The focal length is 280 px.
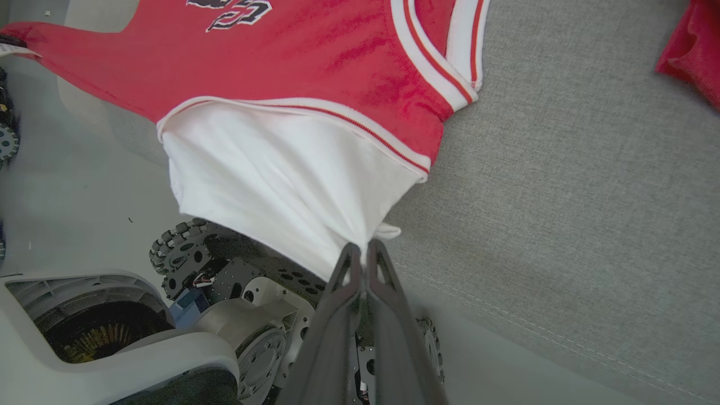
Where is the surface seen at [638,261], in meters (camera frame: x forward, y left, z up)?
(0.146, -0.154, -0.032)

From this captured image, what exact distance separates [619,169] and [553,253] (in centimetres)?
5.9

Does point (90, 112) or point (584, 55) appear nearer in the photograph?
point (584, 55)

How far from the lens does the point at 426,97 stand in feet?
0.59

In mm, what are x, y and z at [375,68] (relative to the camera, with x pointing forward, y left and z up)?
(178, -11, 86)

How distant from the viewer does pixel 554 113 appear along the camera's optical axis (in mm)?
161

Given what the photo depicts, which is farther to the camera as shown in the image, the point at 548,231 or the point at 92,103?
the point at 92,103

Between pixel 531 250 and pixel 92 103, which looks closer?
pixel 531 250

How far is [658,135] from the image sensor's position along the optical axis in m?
0.14

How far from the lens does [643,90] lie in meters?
0.15

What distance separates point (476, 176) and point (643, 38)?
0.389 feet

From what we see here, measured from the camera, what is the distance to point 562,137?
0.16 meters

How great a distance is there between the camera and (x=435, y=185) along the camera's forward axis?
0.19 m

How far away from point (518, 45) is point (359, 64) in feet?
0.33

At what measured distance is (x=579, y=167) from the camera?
0.16 meters

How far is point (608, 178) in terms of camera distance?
0.15m

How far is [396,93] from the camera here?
178mm

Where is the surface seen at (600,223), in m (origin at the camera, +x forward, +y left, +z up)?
(0.153, -0.137, -0.012)

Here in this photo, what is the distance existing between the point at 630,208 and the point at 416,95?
0.14 m

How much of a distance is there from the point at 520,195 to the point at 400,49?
0.12m

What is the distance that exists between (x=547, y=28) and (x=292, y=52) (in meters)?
0.16
